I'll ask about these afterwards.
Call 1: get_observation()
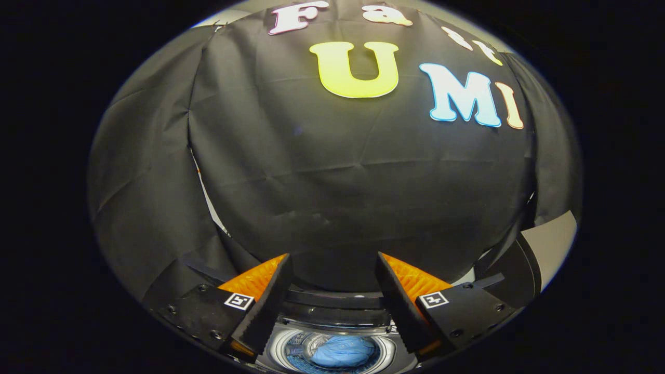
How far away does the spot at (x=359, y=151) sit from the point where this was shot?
56 centimetres
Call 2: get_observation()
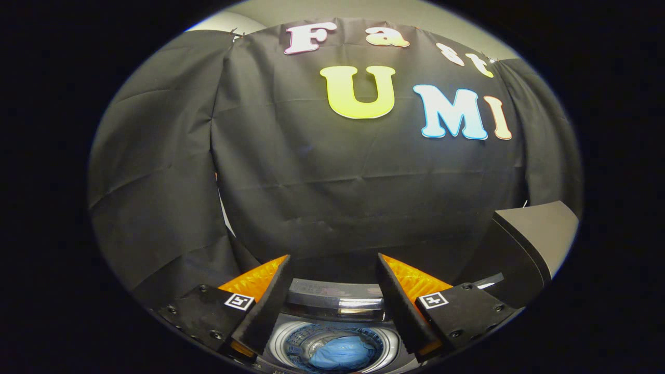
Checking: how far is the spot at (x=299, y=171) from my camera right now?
64 centimetres
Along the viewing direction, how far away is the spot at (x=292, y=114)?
58 centimetres
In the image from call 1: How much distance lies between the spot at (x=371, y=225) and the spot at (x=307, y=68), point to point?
73 centimetres
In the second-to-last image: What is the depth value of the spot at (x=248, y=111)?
44 centimetres
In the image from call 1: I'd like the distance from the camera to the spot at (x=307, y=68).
42 centimetres
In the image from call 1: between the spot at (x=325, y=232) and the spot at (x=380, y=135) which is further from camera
The spot at (x=325, y=232)
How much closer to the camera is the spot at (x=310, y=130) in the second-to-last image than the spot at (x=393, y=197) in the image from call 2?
18 centimetres
